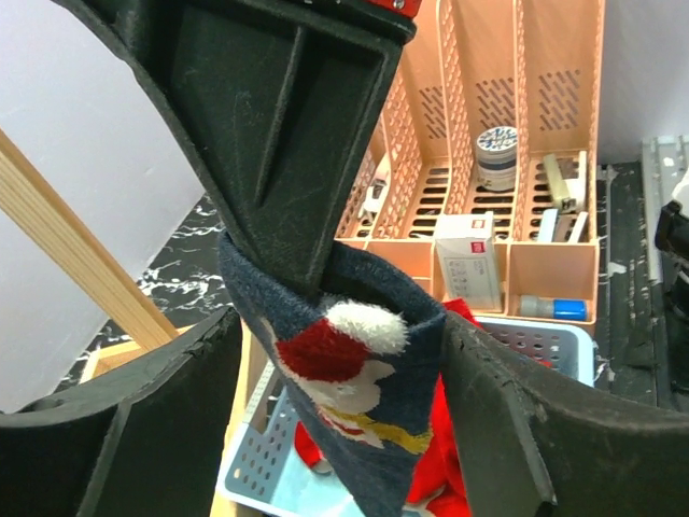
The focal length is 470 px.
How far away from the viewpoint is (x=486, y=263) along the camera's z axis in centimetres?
45.3

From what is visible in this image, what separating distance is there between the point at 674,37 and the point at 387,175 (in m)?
0.396

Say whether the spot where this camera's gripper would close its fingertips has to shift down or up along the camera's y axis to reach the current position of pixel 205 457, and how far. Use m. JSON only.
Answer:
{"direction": "down", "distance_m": 0.027}

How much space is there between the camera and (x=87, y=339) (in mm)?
718

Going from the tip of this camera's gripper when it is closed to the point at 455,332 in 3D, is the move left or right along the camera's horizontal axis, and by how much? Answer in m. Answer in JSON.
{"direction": "right", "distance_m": 0.031}

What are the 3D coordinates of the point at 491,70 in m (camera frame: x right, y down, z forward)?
(0.194, -0.248, 0.613)

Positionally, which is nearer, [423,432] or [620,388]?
[423,432]

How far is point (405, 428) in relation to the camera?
0.495 ft

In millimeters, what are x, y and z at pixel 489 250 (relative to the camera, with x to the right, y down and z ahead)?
(137, -8, 439)

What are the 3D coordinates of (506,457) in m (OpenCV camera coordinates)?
(0.029, 0.036, 0.083)

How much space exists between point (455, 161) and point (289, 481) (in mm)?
429

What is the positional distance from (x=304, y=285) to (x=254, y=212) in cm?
2.6

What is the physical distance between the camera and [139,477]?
0.073m

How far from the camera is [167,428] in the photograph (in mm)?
85

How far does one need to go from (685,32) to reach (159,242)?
2.710 ft

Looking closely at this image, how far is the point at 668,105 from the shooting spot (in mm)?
605

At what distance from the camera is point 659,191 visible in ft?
1.932

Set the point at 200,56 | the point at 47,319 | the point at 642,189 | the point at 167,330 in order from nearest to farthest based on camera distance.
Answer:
the point at 200,56 < the point at 167,330 < the point at 642,189 < the point at 47,319

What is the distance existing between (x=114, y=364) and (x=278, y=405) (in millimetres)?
273

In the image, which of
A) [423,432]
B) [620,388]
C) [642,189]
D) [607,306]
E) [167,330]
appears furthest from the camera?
[642,189]

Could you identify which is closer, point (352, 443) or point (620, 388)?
point (352, 443)

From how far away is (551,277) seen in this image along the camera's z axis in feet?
1.606

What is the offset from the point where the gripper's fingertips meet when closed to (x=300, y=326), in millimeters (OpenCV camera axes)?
(-10, 0, -20)

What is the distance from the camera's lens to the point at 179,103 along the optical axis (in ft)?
0.394

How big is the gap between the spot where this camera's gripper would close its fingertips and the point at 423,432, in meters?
0.049

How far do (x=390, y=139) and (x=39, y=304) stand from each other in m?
0.543

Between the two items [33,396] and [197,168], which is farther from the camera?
[33,396]
